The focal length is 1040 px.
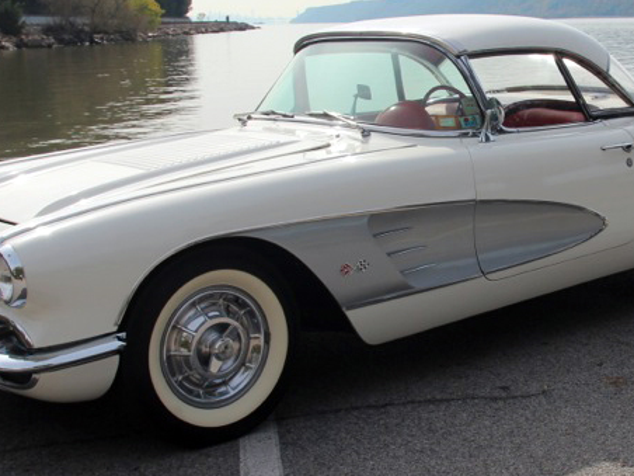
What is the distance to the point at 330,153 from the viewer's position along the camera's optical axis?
4204 millimetres

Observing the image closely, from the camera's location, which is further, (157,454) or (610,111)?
(610,111)

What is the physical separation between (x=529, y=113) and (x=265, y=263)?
179 cm

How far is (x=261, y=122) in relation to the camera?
5.02 m

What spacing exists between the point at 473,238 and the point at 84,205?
5.19ft

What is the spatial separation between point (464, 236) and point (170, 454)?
147cm

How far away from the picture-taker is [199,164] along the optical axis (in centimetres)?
411

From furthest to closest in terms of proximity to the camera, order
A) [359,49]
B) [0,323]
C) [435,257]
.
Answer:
[359,49], [435,257], [0,323]

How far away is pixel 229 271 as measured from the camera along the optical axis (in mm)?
3658

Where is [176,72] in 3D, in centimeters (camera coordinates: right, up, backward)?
(-667, 783, -4945)

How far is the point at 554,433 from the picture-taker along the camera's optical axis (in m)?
3.75

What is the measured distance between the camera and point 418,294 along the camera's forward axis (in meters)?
4.10

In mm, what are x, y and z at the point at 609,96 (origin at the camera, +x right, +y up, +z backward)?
(1440, 698, -5101)

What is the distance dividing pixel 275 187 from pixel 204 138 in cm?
109

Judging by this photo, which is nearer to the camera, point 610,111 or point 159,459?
point 159,459

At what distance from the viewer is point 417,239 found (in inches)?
161

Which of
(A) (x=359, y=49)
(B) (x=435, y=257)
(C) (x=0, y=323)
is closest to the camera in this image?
(C) (x=0, y=323)

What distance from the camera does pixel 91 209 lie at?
358 centimetres

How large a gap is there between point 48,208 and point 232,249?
69 cm

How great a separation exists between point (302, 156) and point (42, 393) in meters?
1.42

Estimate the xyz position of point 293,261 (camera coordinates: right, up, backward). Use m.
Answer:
(-0.09, -0.09, -3.88)

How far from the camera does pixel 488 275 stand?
4.32m

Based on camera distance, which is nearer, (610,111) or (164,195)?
(164,195)
